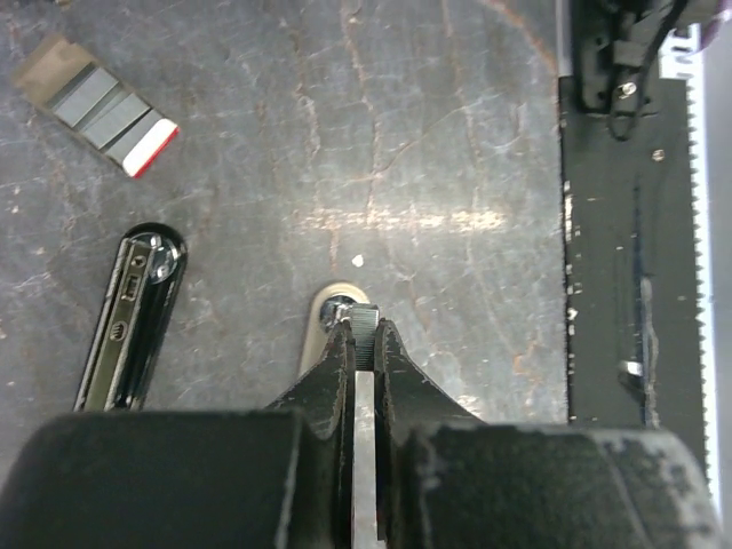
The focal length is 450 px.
The distance from the camera to the spot at pixel (629, 245) is 13 inches.
The segment joining the spot at pixel (611, 396) and the spot at pixel (76, 21) has a length of 17 inches.
Between the spot at pixel (184, 289) and the spot at pixel (597, 85), the nearer to the camera turns out to be the spot at pixel (184, 289).
